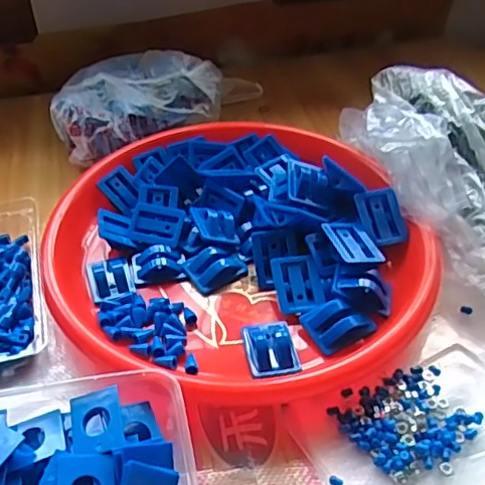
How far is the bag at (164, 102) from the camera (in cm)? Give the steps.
Opposite edges: (69, 157), (262, 87)
True size ≈ 21.9 cm
Apparent size = √((262 − 69)² + (157 − 87)²) = 205 px
Focal length ≈ 580 px
Distance from the camera = focal length × true size / apparent size = 580 × 21.9 / 205 = 62.0 cm
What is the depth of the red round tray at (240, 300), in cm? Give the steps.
Opposite edges: (39, 261), (441, 261)
True size ≈ 32.3 cm
Apparent size = 441 − 39 = 402 px
Distance from the camera = focal length × true size / apparent size = 580 × 32.3 / 402 = 46.6 cm
